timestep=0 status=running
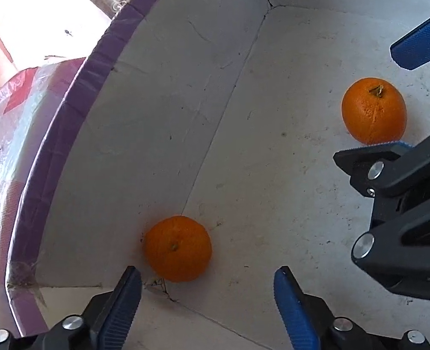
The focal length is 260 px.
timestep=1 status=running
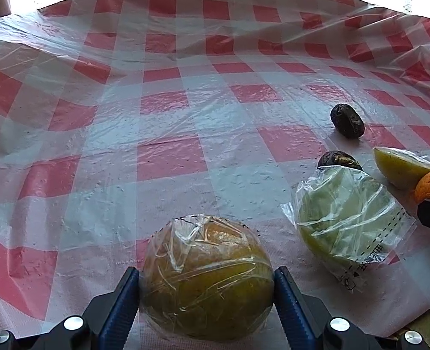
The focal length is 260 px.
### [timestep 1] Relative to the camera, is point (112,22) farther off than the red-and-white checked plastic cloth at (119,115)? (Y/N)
Y.

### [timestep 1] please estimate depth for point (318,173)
Close to 154mm.

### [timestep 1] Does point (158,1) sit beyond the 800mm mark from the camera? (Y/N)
N.

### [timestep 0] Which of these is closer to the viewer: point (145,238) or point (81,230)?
I'd say point (81,230).

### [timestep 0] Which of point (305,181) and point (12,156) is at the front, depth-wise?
Point (12,156) is nearer.

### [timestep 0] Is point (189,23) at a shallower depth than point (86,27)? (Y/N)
Y.

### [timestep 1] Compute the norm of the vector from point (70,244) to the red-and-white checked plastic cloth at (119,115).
roughly 178mm

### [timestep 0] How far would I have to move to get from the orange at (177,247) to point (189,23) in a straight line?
Roughly 144mm.

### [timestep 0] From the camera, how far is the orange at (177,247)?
I'd say 147mm.

